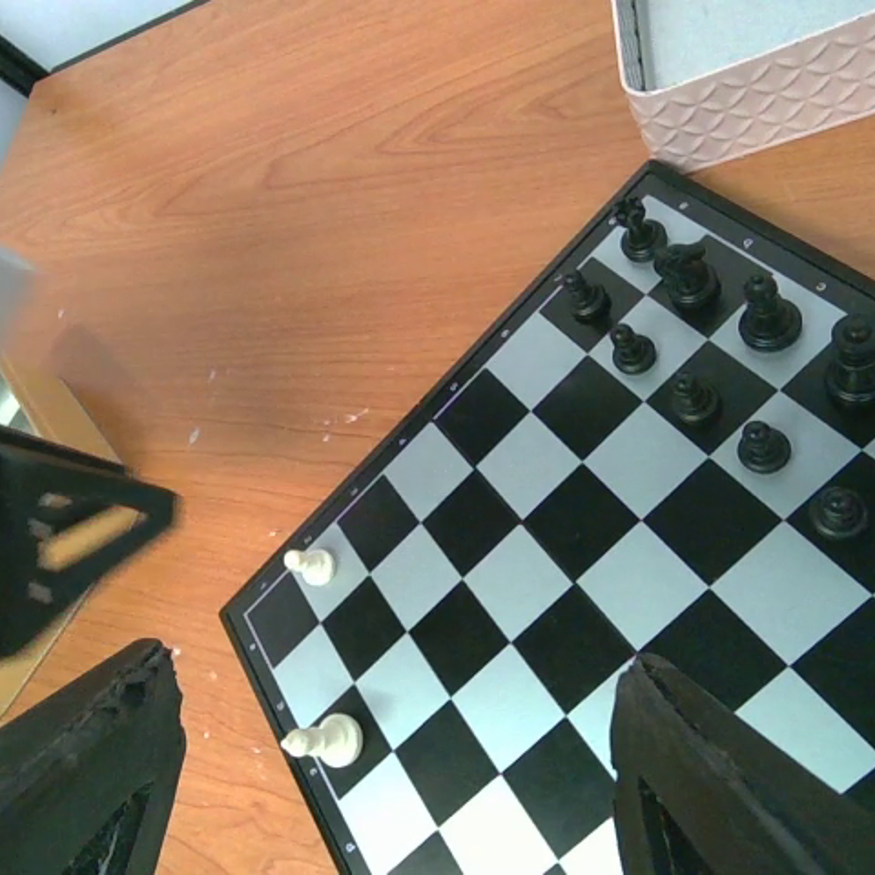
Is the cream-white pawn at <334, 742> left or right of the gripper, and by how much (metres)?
left by 0.025 metres
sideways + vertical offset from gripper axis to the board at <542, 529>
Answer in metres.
right by 0.052 metres / down by 0.083 metres
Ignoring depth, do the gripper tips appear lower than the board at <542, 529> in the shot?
yes
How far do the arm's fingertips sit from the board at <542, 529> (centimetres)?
approximately 18.1 centimetres
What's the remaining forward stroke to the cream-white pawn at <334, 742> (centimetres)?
approximately 11.6 centimetres
